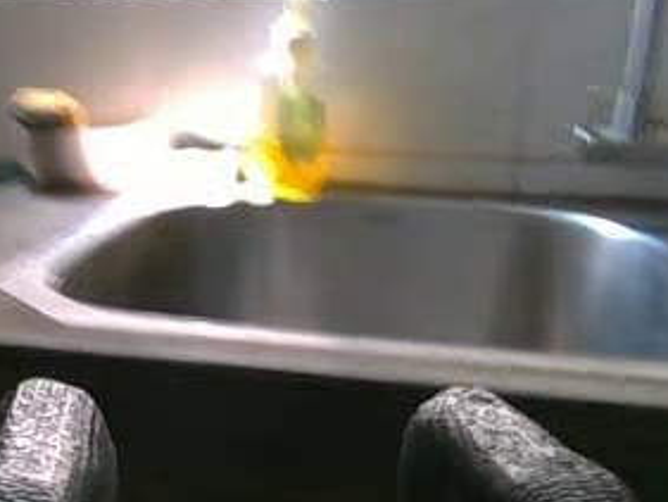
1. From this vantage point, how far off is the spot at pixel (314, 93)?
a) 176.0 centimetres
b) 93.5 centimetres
b
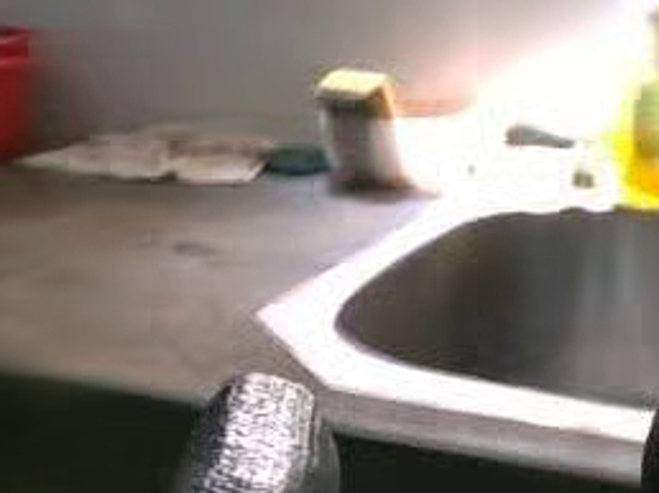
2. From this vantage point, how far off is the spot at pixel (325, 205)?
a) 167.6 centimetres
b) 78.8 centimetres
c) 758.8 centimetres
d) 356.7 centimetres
b
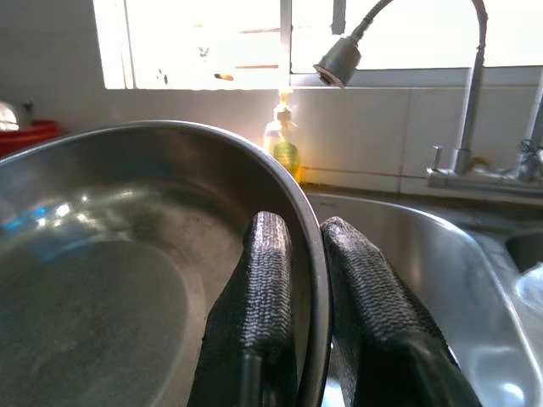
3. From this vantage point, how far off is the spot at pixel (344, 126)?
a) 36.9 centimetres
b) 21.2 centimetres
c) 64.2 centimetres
c
